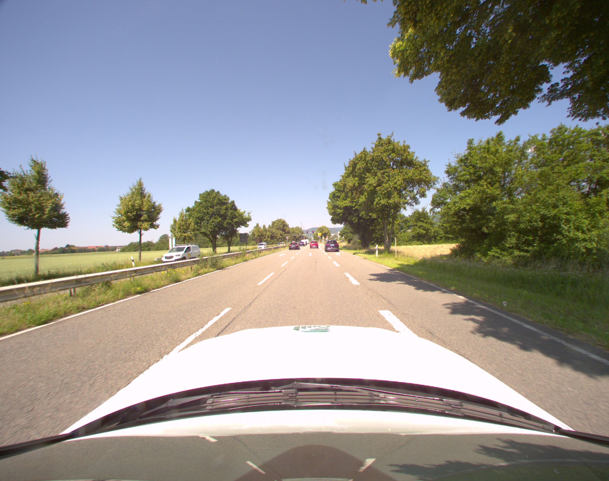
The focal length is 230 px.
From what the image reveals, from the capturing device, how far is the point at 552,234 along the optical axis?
12.9 metres

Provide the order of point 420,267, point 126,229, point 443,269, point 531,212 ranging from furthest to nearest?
point 126,229
point 531,212
point 420,267
point 443,269

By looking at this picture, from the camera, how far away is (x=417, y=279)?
8478 mm

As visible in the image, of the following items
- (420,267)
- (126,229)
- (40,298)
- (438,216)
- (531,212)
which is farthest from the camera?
(126,229)

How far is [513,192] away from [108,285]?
23080mm

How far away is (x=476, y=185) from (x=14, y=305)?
24.3m

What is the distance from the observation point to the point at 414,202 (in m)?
18.6

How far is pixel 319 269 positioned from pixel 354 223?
22.6 m

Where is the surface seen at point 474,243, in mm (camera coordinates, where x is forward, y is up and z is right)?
(19440, -400, 14138)

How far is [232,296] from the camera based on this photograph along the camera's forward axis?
20.9 ft

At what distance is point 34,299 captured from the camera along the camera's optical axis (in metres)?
5.23

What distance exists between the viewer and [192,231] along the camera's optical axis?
38367 mm

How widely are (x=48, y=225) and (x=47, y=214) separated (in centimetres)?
128

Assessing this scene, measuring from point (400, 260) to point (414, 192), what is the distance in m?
8.09

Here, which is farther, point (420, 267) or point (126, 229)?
point (126, 229)

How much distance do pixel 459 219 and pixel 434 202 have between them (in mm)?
3432

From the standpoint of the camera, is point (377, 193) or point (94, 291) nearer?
point (94, 291)

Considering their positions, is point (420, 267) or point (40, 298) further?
point (420, 267)

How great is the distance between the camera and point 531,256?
13.9 metres

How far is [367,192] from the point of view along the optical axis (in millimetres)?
19764

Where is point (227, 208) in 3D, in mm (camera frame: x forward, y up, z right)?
(48364, 6374, -17337)

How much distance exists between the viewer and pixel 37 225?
17.3 m

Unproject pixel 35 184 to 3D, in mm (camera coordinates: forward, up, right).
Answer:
(17790, 4203, -21335)
